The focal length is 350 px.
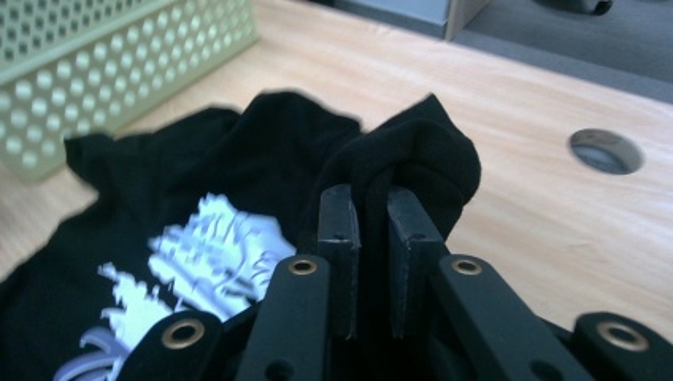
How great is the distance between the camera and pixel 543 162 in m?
0.26

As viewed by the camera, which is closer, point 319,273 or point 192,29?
point 319,273

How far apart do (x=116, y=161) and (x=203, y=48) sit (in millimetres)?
157

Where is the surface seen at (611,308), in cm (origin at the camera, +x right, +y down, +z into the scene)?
(15.2, 6.6, 18.9)

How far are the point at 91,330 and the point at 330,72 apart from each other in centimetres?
28.8

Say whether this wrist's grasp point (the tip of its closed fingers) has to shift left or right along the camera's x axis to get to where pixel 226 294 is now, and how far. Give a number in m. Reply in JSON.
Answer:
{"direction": "left", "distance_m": 0.072}

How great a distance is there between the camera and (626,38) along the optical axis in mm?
1336

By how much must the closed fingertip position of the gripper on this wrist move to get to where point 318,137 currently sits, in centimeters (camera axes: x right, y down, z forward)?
(-2.2, -4.7, 15.3)

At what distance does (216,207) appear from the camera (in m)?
0.24

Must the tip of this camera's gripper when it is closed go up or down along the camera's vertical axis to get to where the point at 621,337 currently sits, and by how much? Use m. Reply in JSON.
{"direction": "down", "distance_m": 0.017}

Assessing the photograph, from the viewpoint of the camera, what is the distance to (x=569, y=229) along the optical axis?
0.726ft

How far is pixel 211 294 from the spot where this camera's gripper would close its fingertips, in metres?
0.13

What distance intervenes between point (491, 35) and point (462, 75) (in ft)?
4.34

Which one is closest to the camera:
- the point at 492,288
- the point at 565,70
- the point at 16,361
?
the point at 492,288

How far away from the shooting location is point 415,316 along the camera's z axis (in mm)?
82

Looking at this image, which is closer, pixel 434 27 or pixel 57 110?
pixel 57 110

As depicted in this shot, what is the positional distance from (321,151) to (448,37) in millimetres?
1395

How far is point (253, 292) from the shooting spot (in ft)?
0.65

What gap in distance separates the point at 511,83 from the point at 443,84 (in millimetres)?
62

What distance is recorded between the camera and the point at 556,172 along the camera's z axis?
251mm

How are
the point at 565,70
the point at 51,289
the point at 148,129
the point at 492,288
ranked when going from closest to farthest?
1. the point at 492,288
2. the point at 51,289
3. the point at 148,129
4. the point at 565,70

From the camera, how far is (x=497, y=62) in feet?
1.12

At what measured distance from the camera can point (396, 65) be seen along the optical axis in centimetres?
35.1

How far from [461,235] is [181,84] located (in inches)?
11.75

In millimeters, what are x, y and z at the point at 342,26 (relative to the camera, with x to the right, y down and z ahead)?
(7, -195, 410)

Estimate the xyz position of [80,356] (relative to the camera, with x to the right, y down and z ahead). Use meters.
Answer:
(-0.141, 0.092, 0.188)

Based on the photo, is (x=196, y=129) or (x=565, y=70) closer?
(x=196, y=129)
